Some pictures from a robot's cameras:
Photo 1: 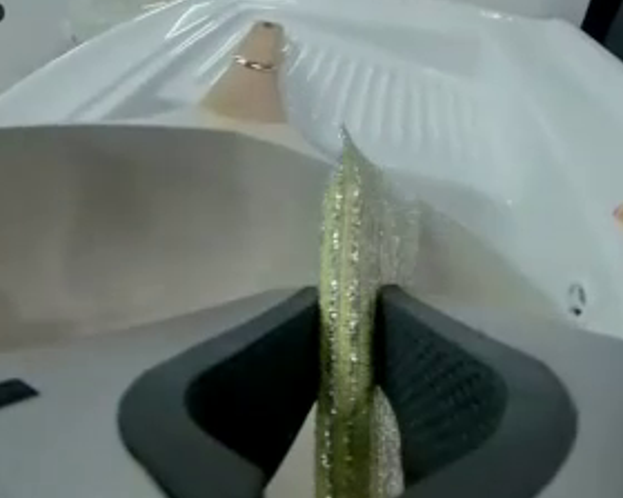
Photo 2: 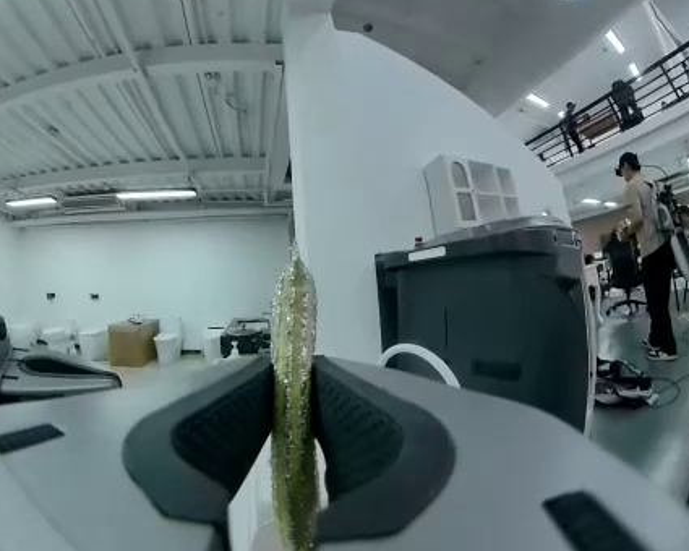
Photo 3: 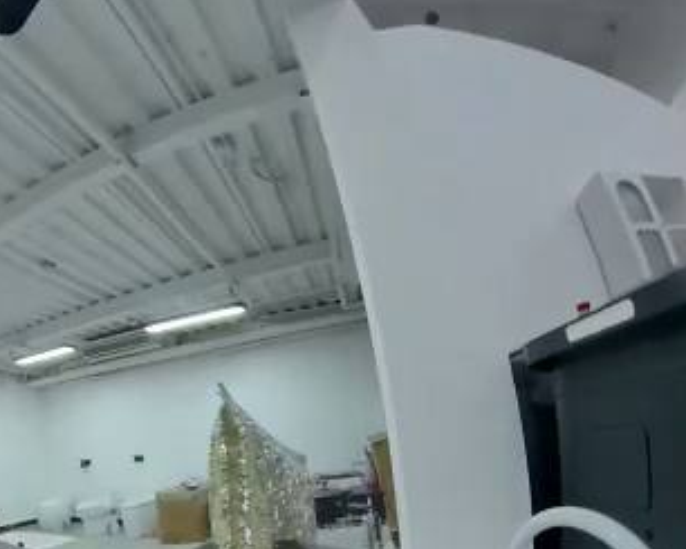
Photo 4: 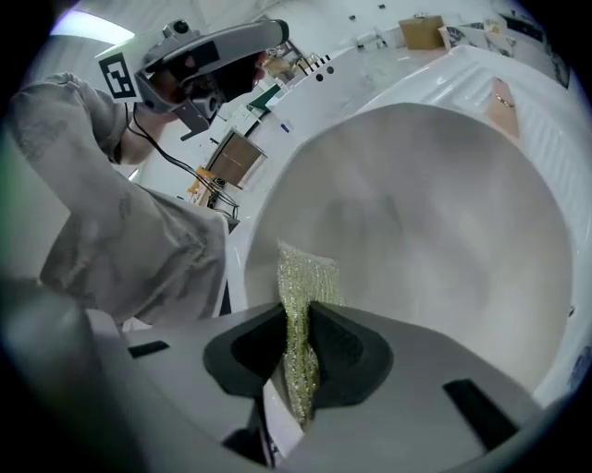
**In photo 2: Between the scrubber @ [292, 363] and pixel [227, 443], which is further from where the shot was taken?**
The scrubber @ [292, 363] is the farther one.

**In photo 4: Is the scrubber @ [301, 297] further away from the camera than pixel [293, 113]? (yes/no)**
No.

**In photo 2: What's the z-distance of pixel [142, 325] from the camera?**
Close to 305.1 cm.

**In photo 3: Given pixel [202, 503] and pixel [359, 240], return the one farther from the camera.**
I'd go with pixel [202, 503].

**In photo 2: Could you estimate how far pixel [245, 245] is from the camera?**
Approximately 408.9 cm.

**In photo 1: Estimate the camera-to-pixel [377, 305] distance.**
Roughly 10.9 cm from the viewpoint.

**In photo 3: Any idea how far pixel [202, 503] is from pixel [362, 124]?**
399.1 cm

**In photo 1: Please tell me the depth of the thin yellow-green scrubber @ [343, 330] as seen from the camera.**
10.7 cm, roughly.

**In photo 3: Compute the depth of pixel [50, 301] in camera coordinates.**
Looks like 281.1 cm.

